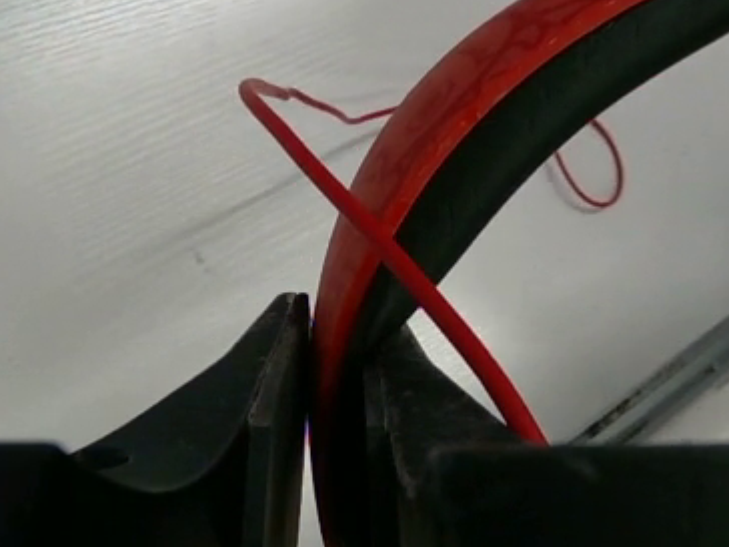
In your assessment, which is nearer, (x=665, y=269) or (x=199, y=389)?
(x=199, y=389)

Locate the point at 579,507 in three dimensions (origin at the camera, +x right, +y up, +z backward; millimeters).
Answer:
(9, -10, -32)

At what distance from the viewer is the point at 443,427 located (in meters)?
0.084

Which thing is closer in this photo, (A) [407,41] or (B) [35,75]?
(B) [35,75]

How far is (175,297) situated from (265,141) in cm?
8.7

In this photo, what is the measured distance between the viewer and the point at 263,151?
38.3cm

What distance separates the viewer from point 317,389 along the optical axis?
0.117 m

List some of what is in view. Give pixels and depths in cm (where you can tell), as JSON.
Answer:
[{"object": "thin red cable", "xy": [411, 277]}, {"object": "red headband", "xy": [581, 35], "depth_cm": 10.3}]

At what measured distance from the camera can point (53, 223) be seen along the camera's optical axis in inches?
13.46

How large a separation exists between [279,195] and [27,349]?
13.4cm

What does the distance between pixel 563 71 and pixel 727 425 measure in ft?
1.592

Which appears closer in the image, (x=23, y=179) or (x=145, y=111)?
(x=23, y=179)

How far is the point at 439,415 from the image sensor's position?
0.088 metres

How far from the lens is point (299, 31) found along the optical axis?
389 millimetres

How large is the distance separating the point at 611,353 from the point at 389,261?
0.403m

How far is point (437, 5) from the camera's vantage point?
42.3cm

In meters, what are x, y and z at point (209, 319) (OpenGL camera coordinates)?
(-0.073, -0.021, -0.373)

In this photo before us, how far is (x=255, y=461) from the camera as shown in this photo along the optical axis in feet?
0.265
